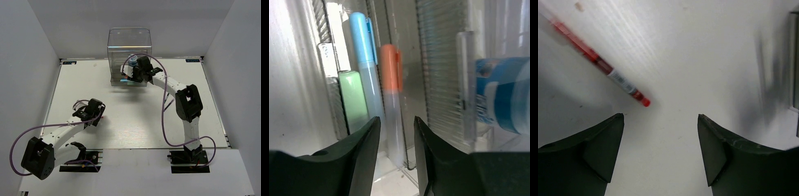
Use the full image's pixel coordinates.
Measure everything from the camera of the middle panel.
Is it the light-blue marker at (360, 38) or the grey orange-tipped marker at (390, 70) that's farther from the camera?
The grey orange-tipped marker
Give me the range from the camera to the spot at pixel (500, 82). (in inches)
Roughly 5.4 in
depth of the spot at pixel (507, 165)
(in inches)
Roughly 1.2 in
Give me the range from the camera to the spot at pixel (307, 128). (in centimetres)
Roughly 21.6 cm
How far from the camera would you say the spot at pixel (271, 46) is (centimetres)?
Roughly 18.8 cm
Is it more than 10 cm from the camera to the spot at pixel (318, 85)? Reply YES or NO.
YES
